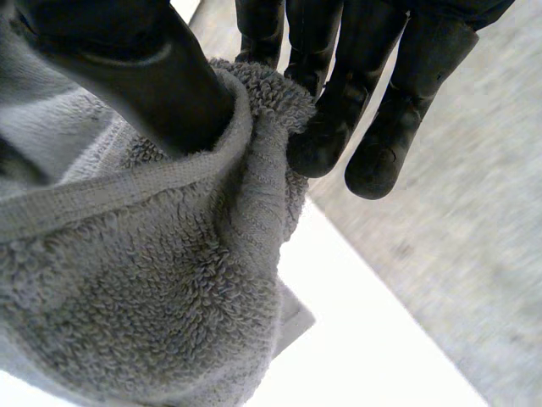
What distance separates the spot at pixel (303, 271) from the camera?
A) 492 mm
B) 269 mm
=> A
Need the closer of the spot at pixel (433, 394) and the spot at pixel (448, 233) to the camera.
A) the spot at pixel (448, 233)
B) the spot at pixel (433, 394)
=> B
Compute the depth of the spot at pixel (443, 243) in camera coordinates.
A) 558 mm
B) 327 mm
C) 1623 mm
D) 952 mm
=> A
how far the spot at pixel (432, 340) from the spot at pixel (303, 271)
A) 127 mm
B) 594 mm
C) 274 mm
D) 58 mm
=> C
i need the depth for the spot at pixel (432, 340)
A) 308 mm
B) 1035 mm
C) 565 mm
=> C
Is distance camera to the spot at pixel (494, 135) smaller than 700 mm?
A) Yes
B) No
=> A
